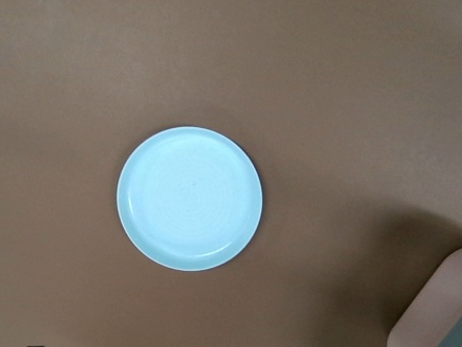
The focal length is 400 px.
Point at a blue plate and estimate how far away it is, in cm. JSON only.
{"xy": [187, 196], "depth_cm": 52.8}
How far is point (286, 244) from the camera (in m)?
0.533
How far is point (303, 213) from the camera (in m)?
0.522
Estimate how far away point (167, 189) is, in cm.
52.9
